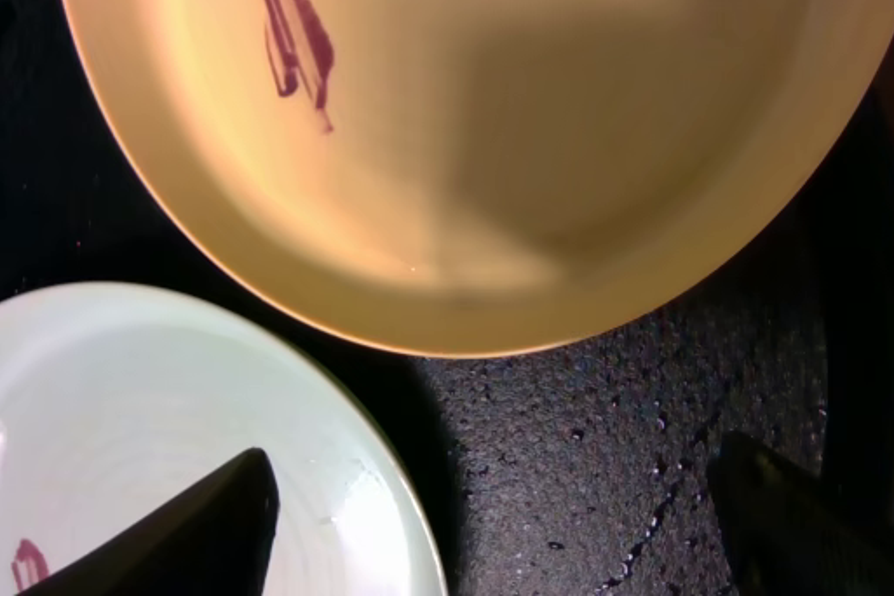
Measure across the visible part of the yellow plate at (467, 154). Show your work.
Physical size ≈ 15.4 cm
Edge pixels: (131, 162), (819, 162)
Apparent size = 819 − 131 = 688 px
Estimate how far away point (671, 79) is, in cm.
13.3
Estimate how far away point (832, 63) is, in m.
0.112
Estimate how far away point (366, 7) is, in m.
0.143
